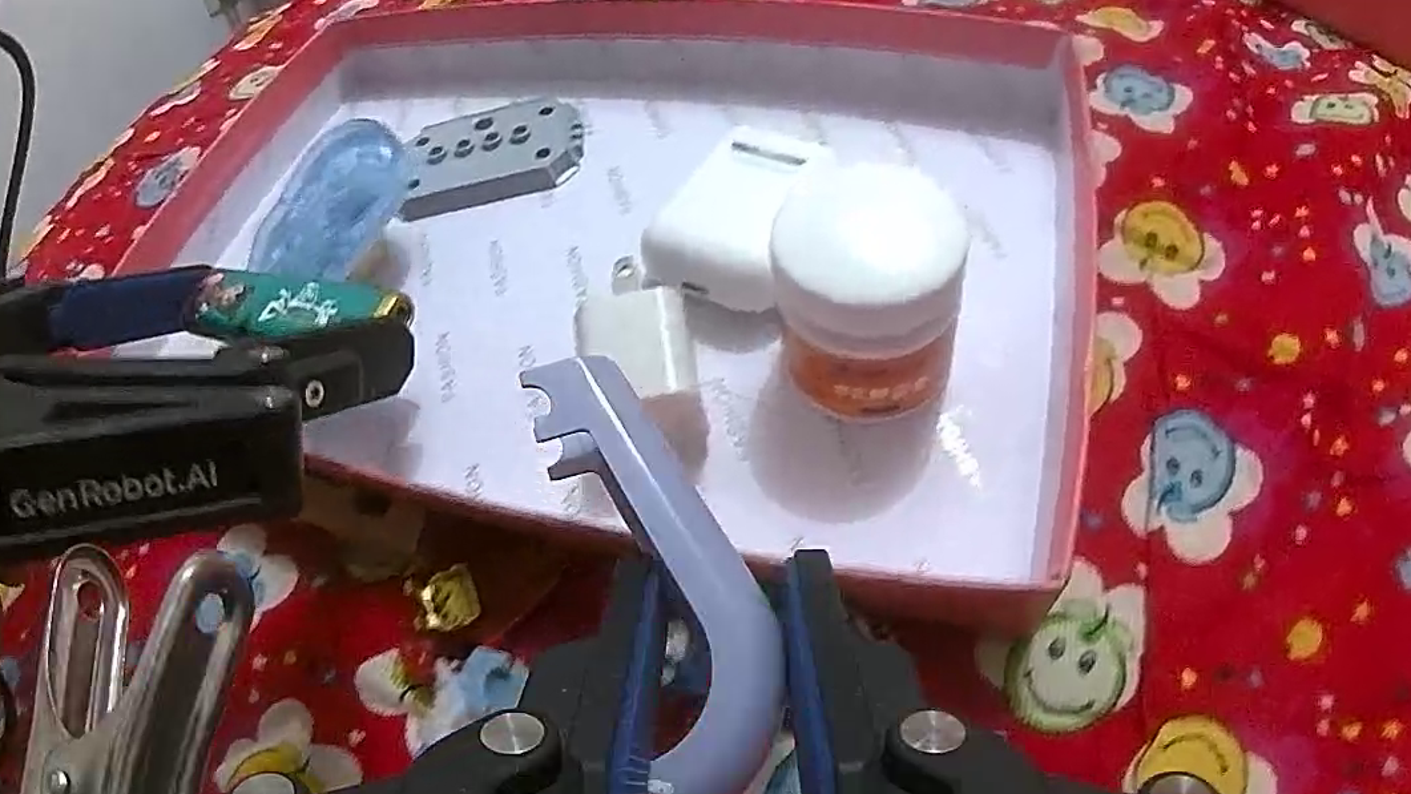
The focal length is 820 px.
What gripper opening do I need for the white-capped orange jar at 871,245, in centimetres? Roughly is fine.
The true width of the white-capped orange jar at 871,245 is 4 centimetres.

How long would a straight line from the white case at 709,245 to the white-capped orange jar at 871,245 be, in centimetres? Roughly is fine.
The distance of the white case at 709,245 from the white-capped orange jar at 871,245 is about 5 centimetres.

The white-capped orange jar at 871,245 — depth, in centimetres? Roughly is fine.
Seen from the camera, the white-capped orange jar at 871,245 lies at a depth of 16 centimetres.

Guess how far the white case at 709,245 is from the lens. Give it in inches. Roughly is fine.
The white case at 709,245 has a depth from the camera of 8 inches.

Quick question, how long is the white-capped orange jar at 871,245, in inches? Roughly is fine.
Tip to tip, the white-capped orange jar at 871,245 measures about 2 inches.

